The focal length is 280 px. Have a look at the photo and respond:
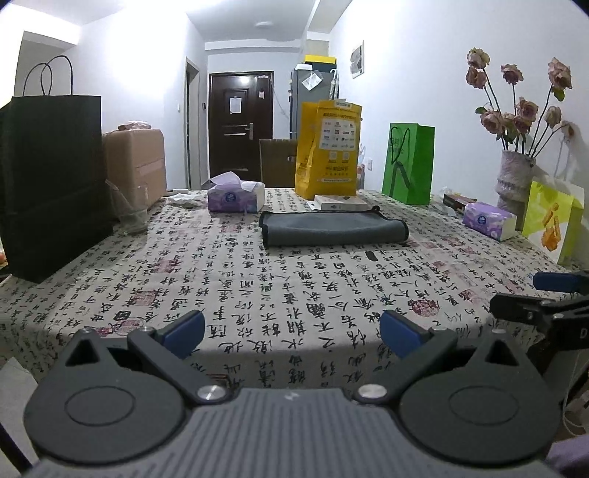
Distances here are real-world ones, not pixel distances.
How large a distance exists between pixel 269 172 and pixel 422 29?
4.160 ft

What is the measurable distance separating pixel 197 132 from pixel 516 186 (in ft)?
14.33

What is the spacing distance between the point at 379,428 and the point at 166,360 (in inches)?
2.38

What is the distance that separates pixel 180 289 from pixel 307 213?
377mm

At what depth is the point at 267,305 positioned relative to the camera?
1.085 ft

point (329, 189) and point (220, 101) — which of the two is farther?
point (220, 101)

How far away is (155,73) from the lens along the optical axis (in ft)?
7.50

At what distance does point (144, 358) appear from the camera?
0.234 feet

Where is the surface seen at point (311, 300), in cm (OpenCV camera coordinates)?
(2.4, 6.9, 34.2)

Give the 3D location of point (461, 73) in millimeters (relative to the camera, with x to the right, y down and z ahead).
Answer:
(767, -782, 889)

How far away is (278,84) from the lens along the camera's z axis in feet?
13.97

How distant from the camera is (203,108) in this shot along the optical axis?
4132 mm

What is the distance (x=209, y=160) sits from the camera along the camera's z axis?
464.9cm

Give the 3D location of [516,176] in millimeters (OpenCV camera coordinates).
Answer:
(657, -202, 589)

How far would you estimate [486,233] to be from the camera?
0.58 m

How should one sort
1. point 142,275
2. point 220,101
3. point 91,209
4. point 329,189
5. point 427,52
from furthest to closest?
point 220,101
point 427,52
point 329,189
point 91,209
point 142,275

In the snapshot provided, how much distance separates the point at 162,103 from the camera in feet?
7.99

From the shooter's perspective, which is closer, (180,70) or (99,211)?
(99,211)

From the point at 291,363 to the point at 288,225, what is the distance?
32.3 centimetres

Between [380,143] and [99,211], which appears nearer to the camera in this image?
[99,211]

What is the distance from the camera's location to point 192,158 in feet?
12.78

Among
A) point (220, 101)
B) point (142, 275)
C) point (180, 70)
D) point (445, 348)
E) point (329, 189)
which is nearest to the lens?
point (445, 348)

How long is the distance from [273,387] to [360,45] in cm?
274.5
